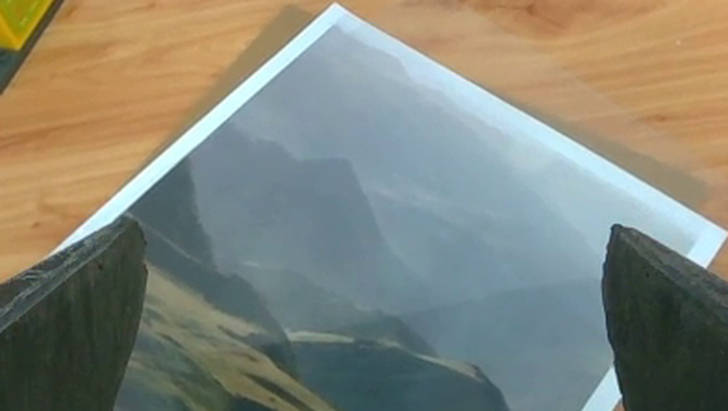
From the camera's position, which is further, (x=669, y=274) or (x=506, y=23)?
(x=506, y=23)

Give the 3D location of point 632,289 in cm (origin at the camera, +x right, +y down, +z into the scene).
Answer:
(4.4, 1.4, 13.3)

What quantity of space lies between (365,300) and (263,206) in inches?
3.40

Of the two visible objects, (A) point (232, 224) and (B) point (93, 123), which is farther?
(B) point (93, 123)

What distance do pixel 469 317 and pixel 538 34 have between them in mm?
214

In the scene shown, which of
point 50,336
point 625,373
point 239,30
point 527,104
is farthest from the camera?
point 239,30

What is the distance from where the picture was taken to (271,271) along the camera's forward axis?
1.500 feet

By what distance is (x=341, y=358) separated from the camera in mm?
429

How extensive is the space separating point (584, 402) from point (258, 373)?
16.8 cm

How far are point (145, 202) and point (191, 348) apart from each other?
10.1 centimetres

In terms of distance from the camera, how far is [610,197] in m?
0.47

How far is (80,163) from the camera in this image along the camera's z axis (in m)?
0.51

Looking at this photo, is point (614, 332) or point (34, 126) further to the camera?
point (34, 126)

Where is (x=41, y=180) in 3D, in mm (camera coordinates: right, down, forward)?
(-202, -16, 503)

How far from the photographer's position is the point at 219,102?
20.59 inches

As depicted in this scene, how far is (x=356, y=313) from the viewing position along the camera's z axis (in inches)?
17.34

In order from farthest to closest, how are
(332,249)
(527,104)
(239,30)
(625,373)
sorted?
(239,30) > (527,104) > (332,249) > (625,373)

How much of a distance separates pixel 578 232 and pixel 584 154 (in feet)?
0.18

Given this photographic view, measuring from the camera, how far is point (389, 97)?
0.51 metres

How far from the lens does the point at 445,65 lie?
0.53m

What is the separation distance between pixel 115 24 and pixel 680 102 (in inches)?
15.34

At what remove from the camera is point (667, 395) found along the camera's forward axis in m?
0.12

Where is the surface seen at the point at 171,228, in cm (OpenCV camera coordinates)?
(-11.4, 1.3, 47.7)
